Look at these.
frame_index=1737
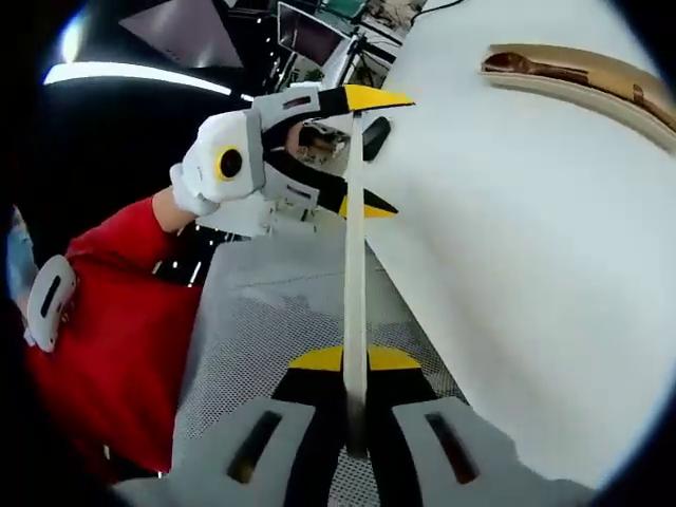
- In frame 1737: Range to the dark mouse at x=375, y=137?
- 15.4 in
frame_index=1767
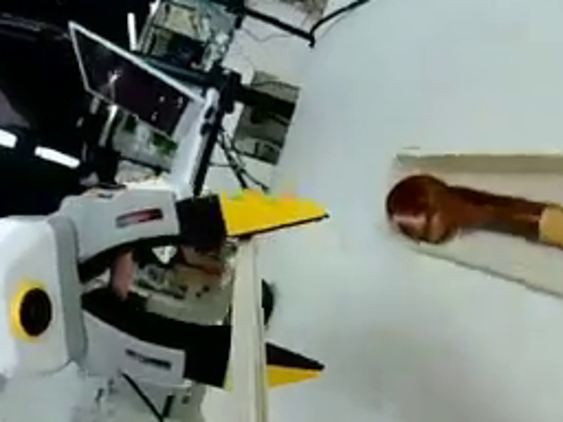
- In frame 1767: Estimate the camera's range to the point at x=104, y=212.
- 8.6 in
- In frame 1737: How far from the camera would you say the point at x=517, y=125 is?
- 5.6 in
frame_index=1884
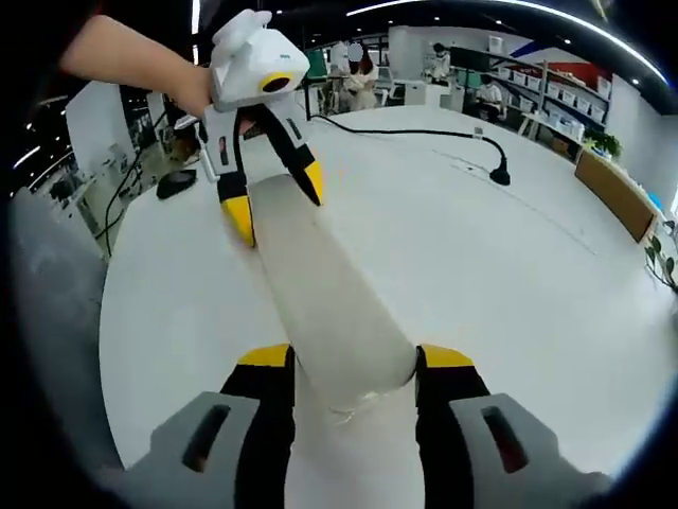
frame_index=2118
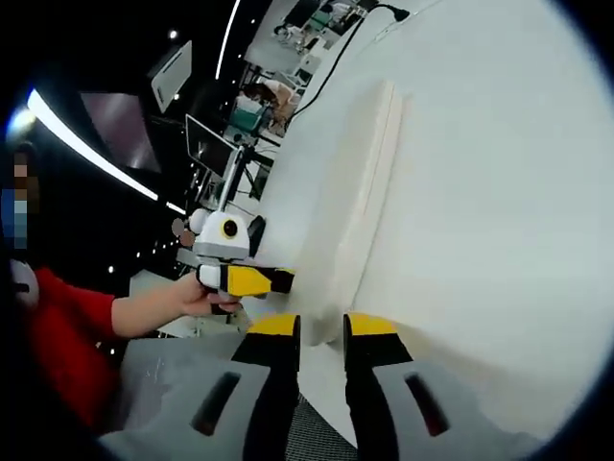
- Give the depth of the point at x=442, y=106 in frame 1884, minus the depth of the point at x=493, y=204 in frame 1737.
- 124.8 in
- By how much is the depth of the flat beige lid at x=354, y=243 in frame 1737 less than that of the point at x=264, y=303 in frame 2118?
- 8.4 in
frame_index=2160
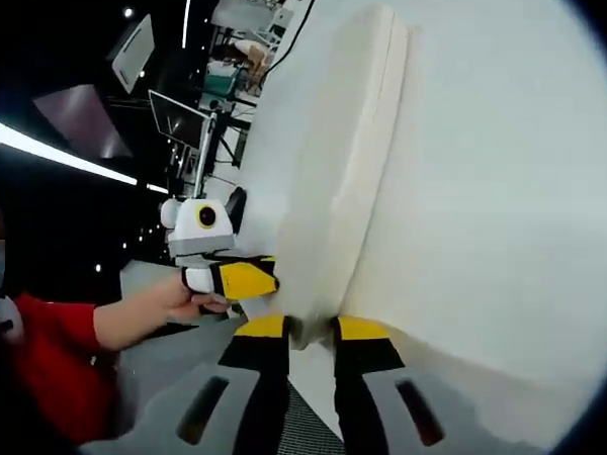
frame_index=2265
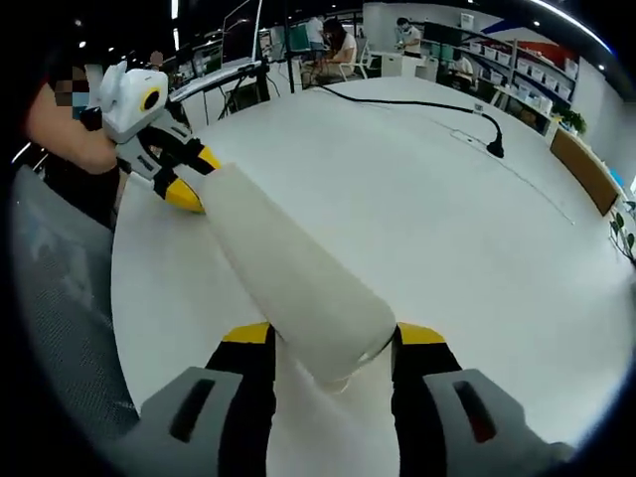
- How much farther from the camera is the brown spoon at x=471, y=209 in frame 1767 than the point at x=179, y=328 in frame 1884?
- 3.2 in
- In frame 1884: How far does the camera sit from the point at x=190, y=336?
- 5.5 in
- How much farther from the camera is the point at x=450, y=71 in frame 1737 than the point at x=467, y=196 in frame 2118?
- 5.5 in
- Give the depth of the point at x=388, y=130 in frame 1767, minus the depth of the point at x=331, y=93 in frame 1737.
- 9.6 in
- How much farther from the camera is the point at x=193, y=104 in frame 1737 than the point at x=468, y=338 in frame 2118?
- 89.7 in
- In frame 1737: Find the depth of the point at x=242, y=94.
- 128.6 in
